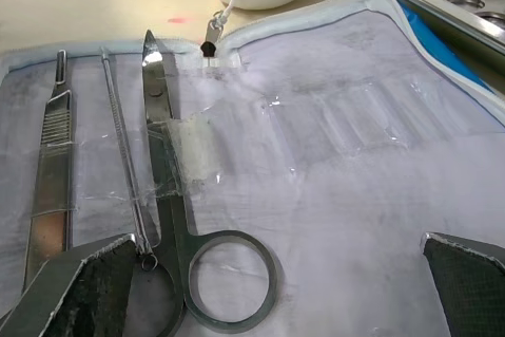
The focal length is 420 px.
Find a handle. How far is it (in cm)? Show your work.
Pixel: (199, 244)
Opposite edges: (184, 287), (278, 276)
Apparent size = √((278 - 184)² + (287 - 276)²) = 95 px
True size ≈ 2.3 cm
Depth = focal length × true size / apparent size = 420 × 2.3 / 95 = 10.2 cm
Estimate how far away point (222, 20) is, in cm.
18.7
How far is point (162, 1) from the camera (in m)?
0.220
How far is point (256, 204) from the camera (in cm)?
11.3
